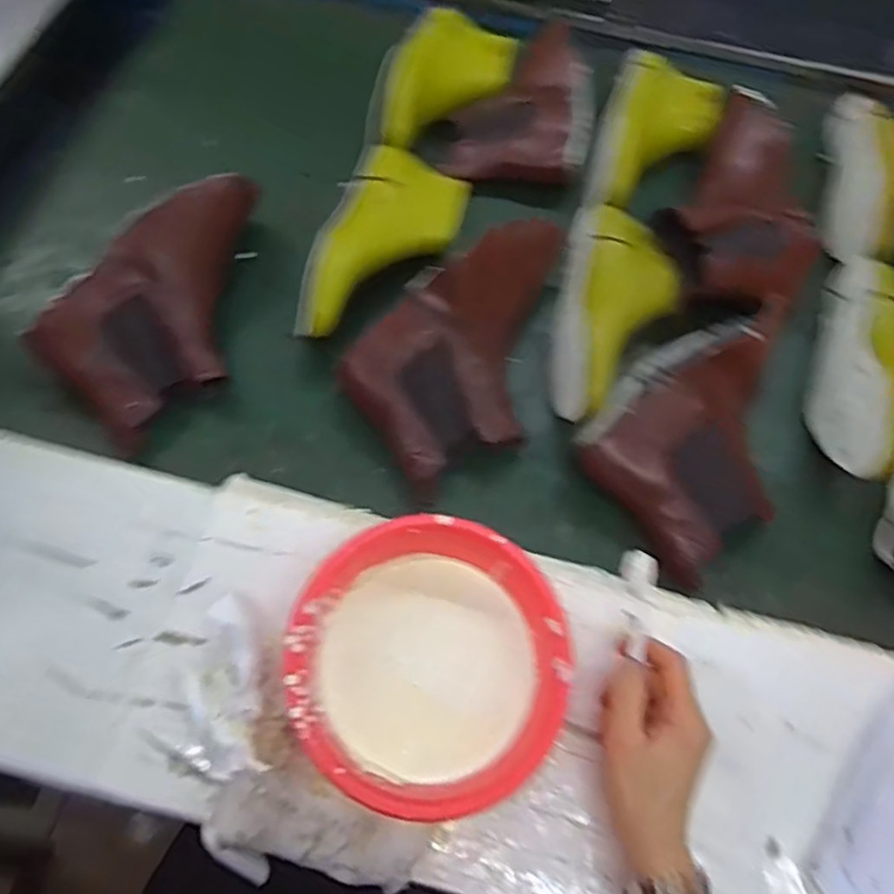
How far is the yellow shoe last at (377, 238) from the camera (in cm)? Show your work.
Edge pixels: (416, 156), (310, 338)
Physical span ≈ 21.7 cm
Span in the image = √((416 - 310)² + (338 - 156)²) = 211 px
Focal length ≈ 690 px
Distance = focal length · physical span / span in the image = 690 · 21.7 / 211 = 71.0 cm
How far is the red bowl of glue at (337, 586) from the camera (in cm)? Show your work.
Edge pixels: (426, 513), (426, 823)
Physical span ≈ 22.3 cm
Span in the image = 823 - 513 = 310 px
Distance = focal length · physical span / span in the image = 690 · 22.3 / 310 = 49.6 cm
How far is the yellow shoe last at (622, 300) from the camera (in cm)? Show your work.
Edge pixels: (614, 206), (572, 422)
Physical span ≈ 21.7 cm
Span in the image = √((614 - 572)² + (422 - 206)²) = 220 px
Distance = focal length · physical span / span in the image = 690 · 21.7 / 220 = 68.1 cm
